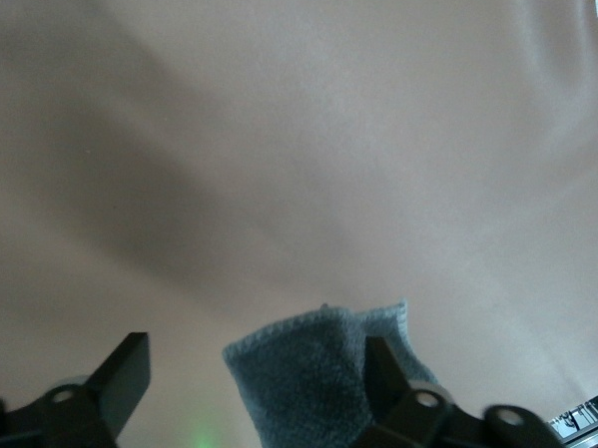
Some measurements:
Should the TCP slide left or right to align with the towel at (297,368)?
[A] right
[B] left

[A] right

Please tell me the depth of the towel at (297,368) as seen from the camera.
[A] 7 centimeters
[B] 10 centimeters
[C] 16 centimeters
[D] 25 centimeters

[C] 16 centimeters

